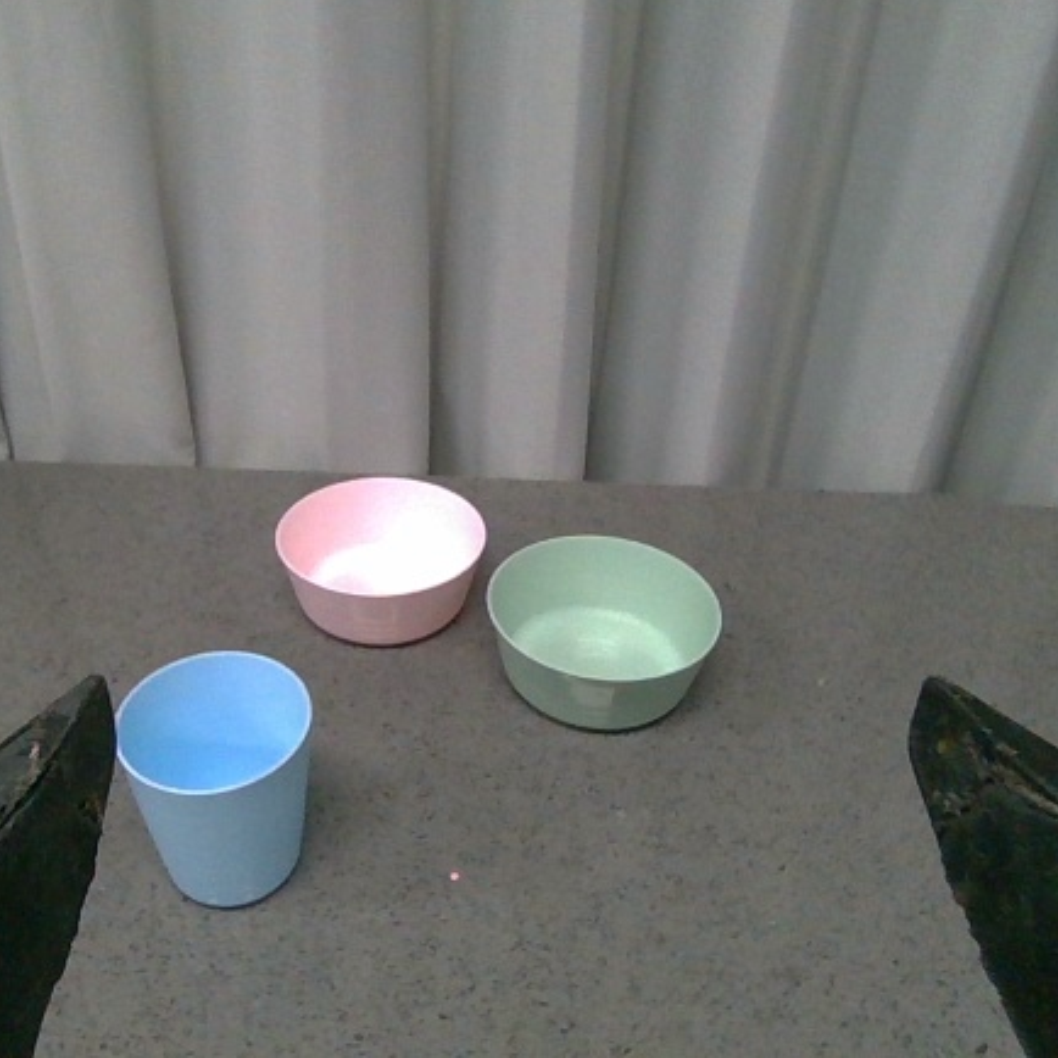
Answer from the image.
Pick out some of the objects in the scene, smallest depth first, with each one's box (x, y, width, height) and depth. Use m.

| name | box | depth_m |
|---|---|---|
| blue cup | [117, 651, 195, 256] | 0.423 |
| green bowl | [488, 536, 234, 195] | 0.541 |
| pink bowl | [275, 478, 210, 168] | 0.600 |

